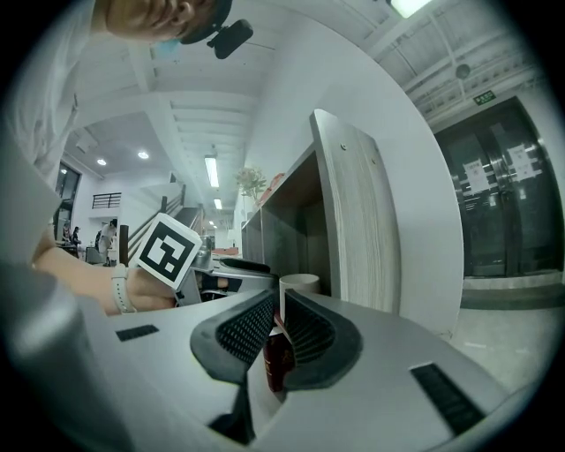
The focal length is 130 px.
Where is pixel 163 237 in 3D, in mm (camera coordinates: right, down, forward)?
(-135, 15, 122)

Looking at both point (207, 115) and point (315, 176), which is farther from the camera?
point (207, 115)

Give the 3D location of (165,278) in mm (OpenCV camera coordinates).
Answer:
(-136, 63, 119)

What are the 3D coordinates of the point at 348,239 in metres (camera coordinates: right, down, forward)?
(0.059, 0.014, 0.112)

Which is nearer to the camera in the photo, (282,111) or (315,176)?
(315,176)

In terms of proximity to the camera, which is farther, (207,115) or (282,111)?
(207,115)

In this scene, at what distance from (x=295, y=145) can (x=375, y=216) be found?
416 millimetres

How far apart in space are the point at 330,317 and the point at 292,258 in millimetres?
302

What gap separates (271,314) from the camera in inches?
3.83

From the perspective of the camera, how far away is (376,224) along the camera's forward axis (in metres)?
0.134

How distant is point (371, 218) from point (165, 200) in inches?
168.64

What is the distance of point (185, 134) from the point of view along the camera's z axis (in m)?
1.625

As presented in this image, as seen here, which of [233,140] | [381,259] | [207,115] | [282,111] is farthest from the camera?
[233,140]

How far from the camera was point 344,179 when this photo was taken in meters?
0.123

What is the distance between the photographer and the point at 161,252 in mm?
120

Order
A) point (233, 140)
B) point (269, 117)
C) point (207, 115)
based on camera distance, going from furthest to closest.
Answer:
point (233, 140), point (207, 115), point (269, 117)

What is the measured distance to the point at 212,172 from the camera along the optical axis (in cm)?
227.0

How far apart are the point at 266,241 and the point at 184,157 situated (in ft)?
9.353

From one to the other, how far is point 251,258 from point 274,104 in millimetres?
908

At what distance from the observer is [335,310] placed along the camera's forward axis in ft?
0.233

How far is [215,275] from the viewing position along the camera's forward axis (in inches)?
6.44

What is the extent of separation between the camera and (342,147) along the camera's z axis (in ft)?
0.433

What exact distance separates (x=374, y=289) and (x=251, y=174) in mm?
667
